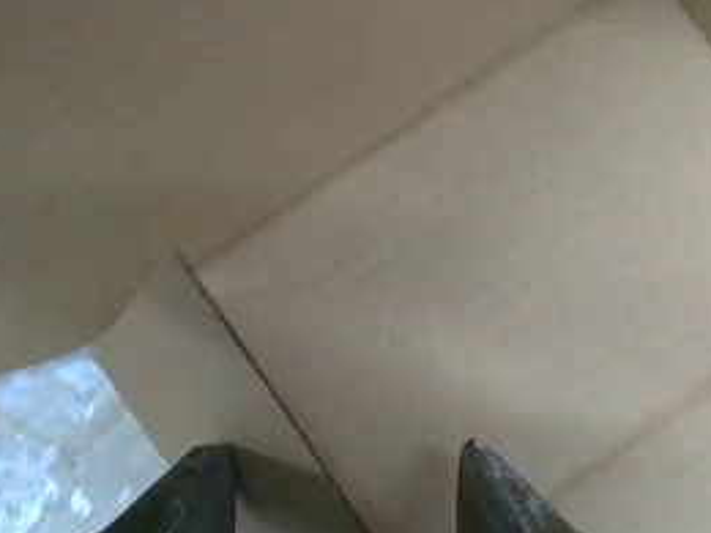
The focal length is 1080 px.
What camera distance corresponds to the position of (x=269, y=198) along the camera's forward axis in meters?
0.173

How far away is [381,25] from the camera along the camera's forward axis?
149 mm

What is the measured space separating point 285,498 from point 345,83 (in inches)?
2.51

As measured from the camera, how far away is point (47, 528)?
0.583 ft

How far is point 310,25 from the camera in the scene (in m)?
0.140

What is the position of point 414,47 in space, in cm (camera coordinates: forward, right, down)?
(15.9, 0.9, -3.2)

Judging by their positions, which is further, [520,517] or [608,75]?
[608,75]

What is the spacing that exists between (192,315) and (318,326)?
2.1cm

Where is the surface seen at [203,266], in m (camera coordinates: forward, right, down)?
(0.180, -0.025, 0.000)

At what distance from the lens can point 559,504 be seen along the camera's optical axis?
0.165 m

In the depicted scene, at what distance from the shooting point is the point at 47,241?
0.150m

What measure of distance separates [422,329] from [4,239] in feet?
0.214

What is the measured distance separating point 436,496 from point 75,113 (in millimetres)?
80

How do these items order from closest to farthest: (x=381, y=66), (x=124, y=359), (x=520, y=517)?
(x=520, y=517), (x=381, y=66), (x=124, y=359)

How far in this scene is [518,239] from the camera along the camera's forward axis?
0.173 m

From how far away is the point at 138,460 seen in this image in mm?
177

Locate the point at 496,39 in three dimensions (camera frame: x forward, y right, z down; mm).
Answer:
(171, 22, -35)

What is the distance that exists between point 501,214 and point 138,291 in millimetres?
61

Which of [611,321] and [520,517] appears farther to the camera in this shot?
[611,321]

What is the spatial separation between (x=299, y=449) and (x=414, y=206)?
44 millimetres

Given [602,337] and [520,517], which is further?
[602,337]

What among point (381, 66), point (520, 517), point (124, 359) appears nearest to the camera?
point (520, 517)

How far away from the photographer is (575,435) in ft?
0.546
